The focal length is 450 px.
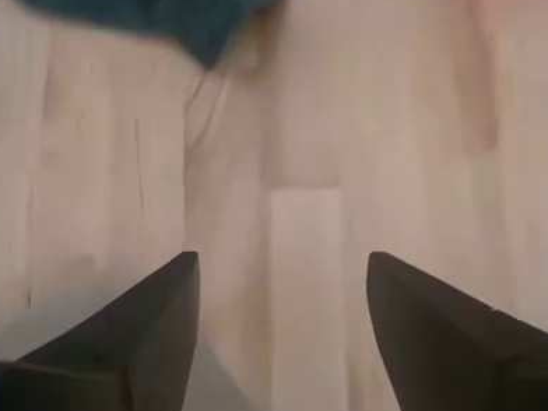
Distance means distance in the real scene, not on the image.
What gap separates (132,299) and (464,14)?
285 mm

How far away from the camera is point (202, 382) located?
0.815ft

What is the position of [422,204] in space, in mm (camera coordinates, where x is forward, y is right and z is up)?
(267, 85, 1)

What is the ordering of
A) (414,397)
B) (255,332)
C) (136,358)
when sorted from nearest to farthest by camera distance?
(136,358)
(414,397)
(255,332)

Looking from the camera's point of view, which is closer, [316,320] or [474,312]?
[474,312]

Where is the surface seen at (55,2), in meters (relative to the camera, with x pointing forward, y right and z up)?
(0.279, -0.141, 0.131)

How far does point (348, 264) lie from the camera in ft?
0.863

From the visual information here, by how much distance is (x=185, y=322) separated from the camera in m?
0.088

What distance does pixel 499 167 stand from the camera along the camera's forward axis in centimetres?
26.9

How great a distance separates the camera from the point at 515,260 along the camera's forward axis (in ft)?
0.858

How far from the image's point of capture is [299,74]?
0.280 m

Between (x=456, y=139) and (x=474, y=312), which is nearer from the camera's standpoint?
(x=474, y=312)

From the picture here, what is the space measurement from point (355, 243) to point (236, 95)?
115 millimetres

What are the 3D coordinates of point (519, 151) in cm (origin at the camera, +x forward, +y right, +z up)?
(27.0, 14.2, 3.1)

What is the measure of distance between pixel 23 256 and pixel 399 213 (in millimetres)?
226

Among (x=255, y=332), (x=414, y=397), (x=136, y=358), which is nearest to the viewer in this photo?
(x=136, y=358)

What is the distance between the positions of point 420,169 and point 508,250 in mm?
66

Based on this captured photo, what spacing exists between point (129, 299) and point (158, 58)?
0.240m

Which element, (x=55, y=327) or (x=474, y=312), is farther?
(x=55, y=327)

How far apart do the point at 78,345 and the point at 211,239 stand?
0.206 metres

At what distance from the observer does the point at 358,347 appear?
0.842 feet

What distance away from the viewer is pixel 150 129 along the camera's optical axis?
277 mm

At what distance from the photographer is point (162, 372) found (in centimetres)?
7.3
